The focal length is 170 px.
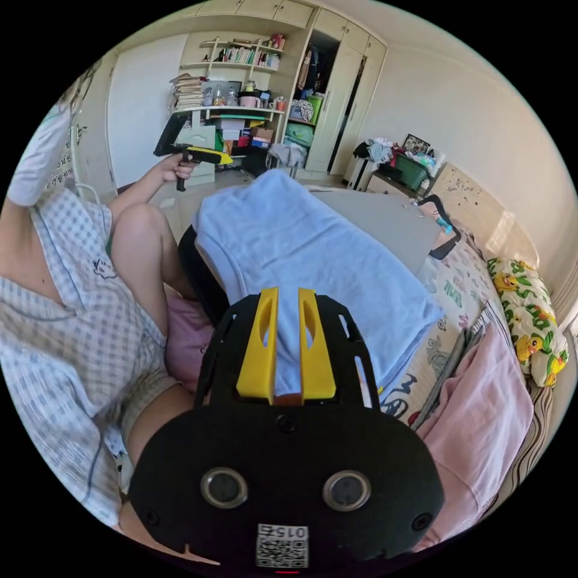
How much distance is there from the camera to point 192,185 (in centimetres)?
167.9

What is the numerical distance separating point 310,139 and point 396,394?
2805 mm

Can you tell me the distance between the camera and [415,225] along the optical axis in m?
0.723

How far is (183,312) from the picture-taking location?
0.556 m

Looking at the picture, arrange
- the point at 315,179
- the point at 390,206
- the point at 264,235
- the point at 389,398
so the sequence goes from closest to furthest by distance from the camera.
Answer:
1. the point at 389,398
2. the point at 264,235
3. the point at 390,206
4. the point at 315,179

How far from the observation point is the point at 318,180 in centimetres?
239.4

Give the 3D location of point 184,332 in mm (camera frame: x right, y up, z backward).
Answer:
(-333, -131, -488)

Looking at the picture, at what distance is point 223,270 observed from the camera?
0.935 feet

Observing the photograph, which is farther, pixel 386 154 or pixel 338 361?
pixel 386 154

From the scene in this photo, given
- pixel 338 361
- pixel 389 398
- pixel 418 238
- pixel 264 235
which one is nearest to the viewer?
pixel 338 361

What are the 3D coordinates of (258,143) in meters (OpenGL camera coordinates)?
(-0.357, 1.871, -1.654)

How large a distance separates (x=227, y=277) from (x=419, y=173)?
2356 millimetres

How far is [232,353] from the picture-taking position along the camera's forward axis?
7.3 centimetres

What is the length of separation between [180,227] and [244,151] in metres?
1.616

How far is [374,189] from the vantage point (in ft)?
5.542

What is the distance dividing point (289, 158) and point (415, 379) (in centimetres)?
184.2

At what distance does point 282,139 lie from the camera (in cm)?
165.5

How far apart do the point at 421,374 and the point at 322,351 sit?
1.070 feet

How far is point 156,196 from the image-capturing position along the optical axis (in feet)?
4.812

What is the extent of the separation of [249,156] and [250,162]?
11.3 centimetres

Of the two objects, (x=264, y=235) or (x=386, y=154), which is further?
(x=386, y=154)

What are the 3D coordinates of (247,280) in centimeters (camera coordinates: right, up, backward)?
(-6.5, 2.0, -27.7)
